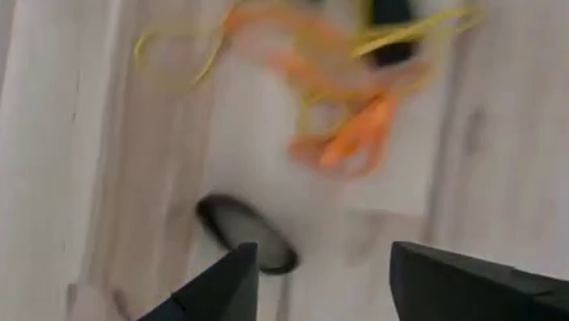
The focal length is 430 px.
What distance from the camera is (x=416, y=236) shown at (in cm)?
22.9

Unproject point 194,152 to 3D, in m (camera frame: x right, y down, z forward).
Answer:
(-0.045, -0.004, 0.217)

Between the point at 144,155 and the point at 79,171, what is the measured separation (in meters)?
0.032

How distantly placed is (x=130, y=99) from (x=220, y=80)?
0.147 feet

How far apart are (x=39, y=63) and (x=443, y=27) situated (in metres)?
0.206

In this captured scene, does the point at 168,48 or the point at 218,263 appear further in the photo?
the point at 168,48

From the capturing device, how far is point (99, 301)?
21.0 cm

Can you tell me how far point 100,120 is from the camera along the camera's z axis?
0.212 meters

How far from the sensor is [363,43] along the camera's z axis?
22.0cm

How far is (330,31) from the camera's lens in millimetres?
225

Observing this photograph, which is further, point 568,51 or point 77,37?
point 568,51

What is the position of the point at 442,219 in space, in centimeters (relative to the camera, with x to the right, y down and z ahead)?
(8.5, 3.2, 23.1)

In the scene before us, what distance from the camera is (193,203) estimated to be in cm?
21.6

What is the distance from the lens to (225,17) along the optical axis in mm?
220

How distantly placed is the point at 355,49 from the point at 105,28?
0.124 meters

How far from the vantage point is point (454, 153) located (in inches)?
9.13

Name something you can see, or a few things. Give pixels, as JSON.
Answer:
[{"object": "rubber bands", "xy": [341, 129]}]

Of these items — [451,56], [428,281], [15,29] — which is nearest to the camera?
[428,281]
